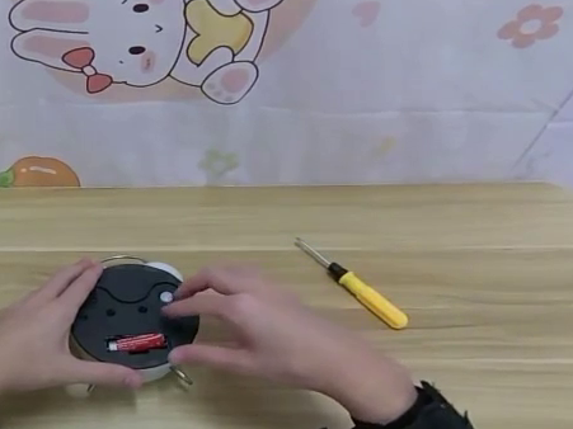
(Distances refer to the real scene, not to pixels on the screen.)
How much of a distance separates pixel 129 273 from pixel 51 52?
0.814 feet

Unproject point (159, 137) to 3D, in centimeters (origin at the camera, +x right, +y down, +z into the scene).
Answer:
(-13.5, -9.5, 64.7)

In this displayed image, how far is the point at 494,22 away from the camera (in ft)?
2.06

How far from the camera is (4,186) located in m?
0.65

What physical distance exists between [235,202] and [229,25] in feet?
0.80

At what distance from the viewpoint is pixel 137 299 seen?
0.53 metres

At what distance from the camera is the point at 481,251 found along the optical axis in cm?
73.9

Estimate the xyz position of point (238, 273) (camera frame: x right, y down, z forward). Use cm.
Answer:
(-3.7, 5.2, 48.7)

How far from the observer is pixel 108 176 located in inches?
26.88

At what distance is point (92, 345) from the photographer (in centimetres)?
48.9

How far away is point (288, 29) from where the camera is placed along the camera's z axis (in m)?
0.57

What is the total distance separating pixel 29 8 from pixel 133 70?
124 millimetres

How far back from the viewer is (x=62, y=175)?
66.3 cm

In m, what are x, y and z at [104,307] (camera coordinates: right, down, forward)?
(-0.158, 0.095, 0.517)

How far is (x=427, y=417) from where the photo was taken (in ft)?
1.36
